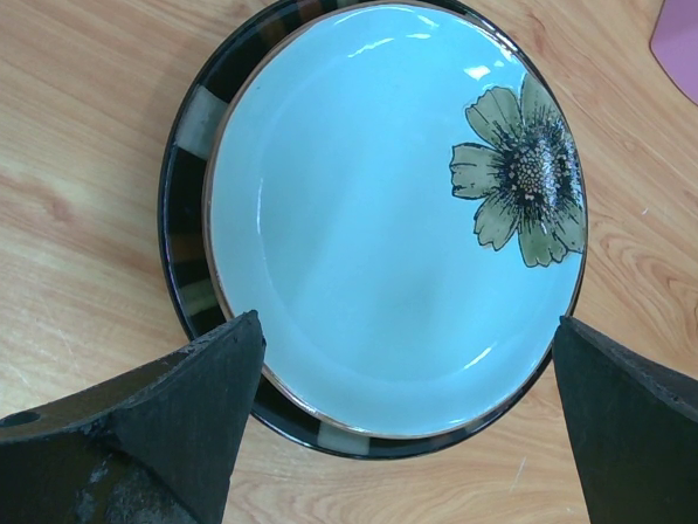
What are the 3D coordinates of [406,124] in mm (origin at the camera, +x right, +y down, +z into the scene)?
(28, -67, 245)

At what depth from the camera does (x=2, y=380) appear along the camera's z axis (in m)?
0.206

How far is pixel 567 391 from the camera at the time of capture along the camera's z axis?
128 mm

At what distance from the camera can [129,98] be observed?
0.219 m

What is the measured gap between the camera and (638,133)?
1.081 ft

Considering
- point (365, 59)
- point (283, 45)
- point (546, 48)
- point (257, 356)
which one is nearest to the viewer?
point (257, 356)

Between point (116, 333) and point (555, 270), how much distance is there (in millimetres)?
216

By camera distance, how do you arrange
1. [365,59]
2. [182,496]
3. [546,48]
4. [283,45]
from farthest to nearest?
[546,48] → [365,59] → [283,45] → [182,496]

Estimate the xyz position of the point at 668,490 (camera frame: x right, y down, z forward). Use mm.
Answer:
(53, 38, 77)

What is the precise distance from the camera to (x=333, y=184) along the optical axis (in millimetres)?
234

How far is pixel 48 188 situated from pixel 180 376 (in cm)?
14.6

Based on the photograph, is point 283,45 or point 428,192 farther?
point 428,192

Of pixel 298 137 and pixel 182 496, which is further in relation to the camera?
pixel 298 137

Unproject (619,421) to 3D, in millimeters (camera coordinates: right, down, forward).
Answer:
(55, 33, 97)

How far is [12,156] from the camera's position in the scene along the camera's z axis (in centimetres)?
20.6

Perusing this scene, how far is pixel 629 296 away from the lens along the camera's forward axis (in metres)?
0.330

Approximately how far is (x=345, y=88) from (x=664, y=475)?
198 millimetres

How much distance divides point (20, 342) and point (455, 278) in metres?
0.187

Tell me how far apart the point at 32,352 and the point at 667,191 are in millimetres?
387

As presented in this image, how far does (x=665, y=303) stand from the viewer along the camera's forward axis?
34.4 centimetres

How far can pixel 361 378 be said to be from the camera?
0.235 meters

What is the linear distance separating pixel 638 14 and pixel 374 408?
1.049ft

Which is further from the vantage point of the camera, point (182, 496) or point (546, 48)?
point (546, 48)
